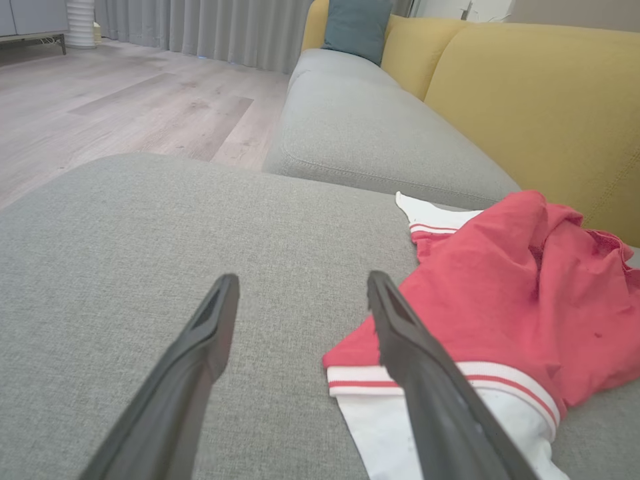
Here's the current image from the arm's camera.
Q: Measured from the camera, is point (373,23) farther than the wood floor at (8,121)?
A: yes
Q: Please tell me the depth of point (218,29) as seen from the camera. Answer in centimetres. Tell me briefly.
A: The estimated depth of point (218,29) from the camera is 318.4 cm.
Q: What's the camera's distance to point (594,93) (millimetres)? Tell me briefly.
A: Point (594,93) appears at a camera distance of 653 mm.
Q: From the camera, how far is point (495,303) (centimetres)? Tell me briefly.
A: The estimated depth of point (495,303) from the camera is 25.3 cm.
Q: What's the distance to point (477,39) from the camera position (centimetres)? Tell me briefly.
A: From the lens, point (477,39) is about 116.5 cm away.
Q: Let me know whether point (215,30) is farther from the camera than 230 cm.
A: yes
